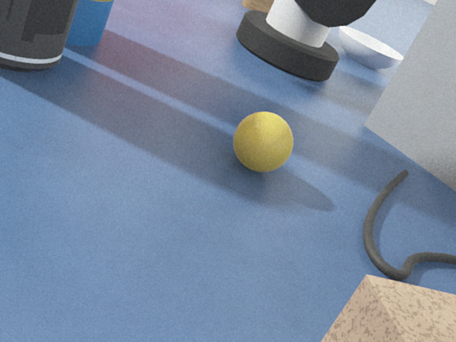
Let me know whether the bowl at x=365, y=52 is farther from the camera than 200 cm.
No

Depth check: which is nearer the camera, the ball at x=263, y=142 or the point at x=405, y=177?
Looks like the ball at x=263, y=142.

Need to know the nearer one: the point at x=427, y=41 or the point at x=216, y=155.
It looks like the point at x=216, y=155 is nearer.

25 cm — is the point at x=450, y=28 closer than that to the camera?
No

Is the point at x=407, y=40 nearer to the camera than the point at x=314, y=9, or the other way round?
The point at x=314, y=9 is nearer the lens.

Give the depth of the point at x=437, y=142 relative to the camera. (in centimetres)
Roughly 58.7 cm from the viewpoint.

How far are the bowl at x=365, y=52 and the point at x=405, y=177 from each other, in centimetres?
Somewhere around 42.5 cm.

